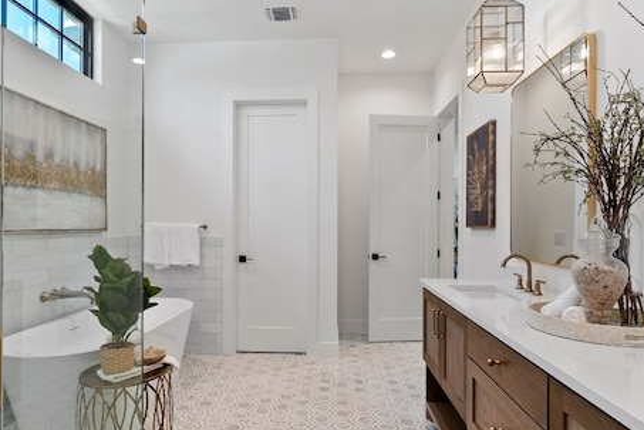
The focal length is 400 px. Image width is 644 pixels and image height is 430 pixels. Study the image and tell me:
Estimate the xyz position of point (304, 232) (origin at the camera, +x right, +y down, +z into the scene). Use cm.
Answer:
(-16, 17, 374)

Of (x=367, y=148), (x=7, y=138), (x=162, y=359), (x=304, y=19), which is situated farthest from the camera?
(x=367, y=148)

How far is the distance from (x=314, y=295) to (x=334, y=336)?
418mm

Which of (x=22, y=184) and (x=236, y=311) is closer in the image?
(x=22, y=184)

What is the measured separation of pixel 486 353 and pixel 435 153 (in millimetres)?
3124

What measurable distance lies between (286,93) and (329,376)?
246cm

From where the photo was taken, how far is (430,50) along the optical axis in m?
3.98

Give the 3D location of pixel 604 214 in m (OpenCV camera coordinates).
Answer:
(0.90, 0.00, 1.31)

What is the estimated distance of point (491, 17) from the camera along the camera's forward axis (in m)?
2.09

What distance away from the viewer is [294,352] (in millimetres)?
3689

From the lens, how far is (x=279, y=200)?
3781 millimetres

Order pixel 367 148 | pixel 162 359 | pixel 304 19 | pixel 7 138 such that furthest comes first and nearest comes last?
pixel 367 148 > pixel 304 19 > pixel 162 359 > pixel 7 138

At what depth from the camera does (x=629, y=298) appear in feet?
4.01

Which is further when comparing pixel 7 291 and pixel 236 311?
pixel 236 311

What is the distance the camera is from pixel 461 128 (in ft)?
11.2

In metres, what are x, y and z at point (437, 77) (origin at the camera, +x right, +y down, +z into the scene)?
(1.20, -1.42, 4.33)

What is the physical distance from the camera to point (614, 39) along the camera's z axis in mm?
1581

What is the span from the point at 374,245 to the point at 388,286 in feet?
1.48

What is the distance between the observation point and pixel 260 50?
377cm

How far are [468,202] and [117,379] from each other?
104 inches

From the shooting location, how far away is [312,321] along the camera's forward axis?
3611mm

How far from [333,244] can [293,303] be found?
692 millimetres

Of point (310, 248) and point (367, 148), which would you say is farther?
point (367, 148)
